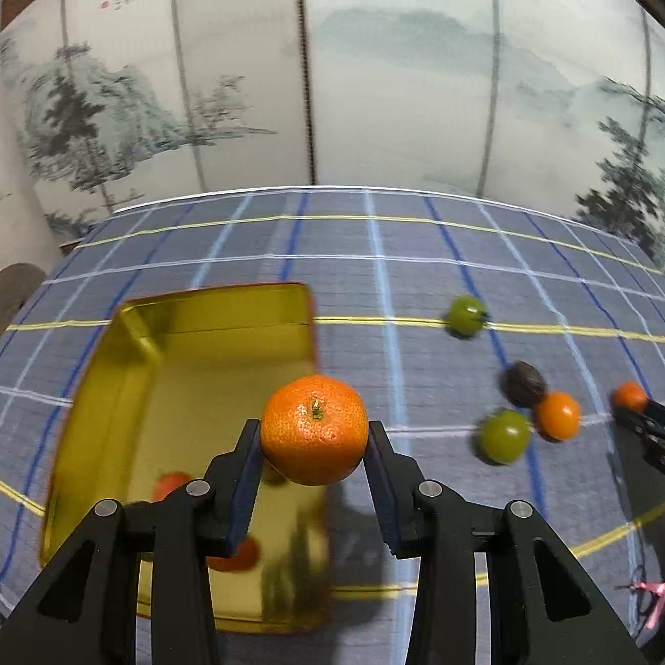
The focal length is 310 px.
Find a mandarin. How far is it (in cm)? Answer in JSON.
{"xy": [315, 421], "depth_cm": 10.0}
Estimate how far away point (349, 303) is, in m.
0.301
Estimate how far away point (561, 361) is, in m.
0.236
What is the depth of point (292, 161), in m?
0.803
